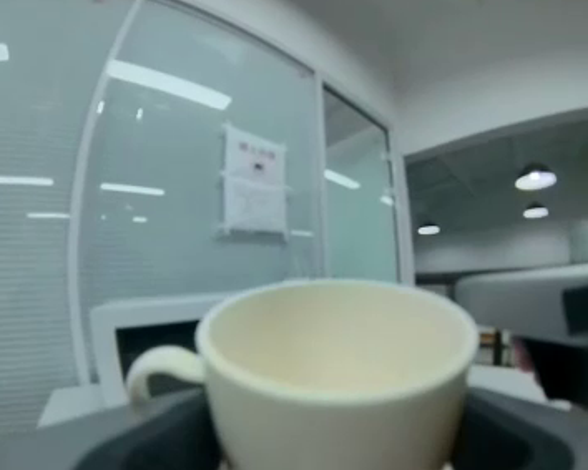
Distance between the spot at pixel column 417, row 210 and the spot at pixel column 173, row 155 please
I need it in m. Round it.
6.1 m
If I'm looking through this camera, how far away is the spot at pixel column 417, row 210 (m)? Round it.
5.9 m
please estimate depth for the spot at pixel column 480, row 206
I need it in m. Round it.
4.8 m
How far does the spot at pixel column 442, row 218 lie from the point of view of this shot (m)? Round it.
5.4 m
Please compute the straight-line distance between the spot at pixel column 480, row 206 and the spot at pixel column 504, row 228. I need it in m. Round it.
0.7 m
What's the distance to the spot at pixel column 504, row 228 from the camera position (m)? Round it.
4.4 m
